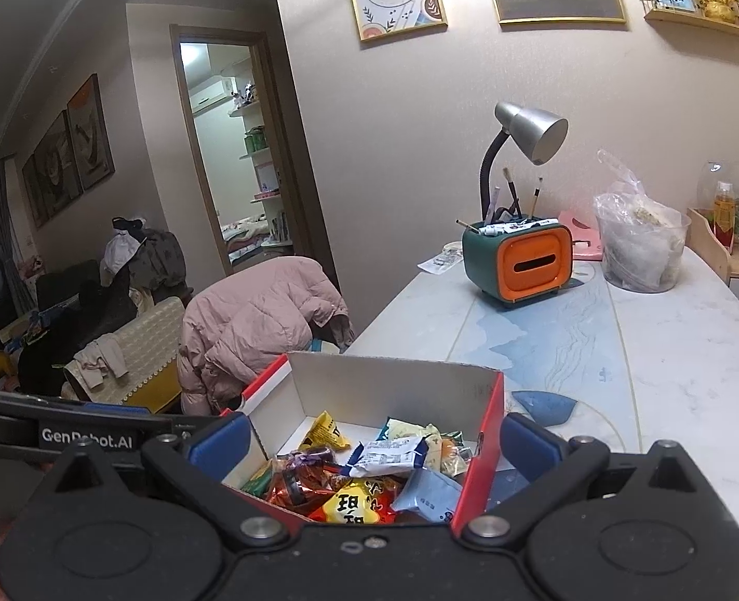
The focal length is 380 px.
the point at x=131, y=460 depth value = 0.08 meters
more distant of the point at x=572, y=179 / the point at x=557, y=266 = The point at x=572, y=179
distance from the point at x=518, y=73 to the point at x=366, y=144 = 0.55 meters
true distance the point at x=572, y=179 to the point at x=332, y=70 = 0.86 meters
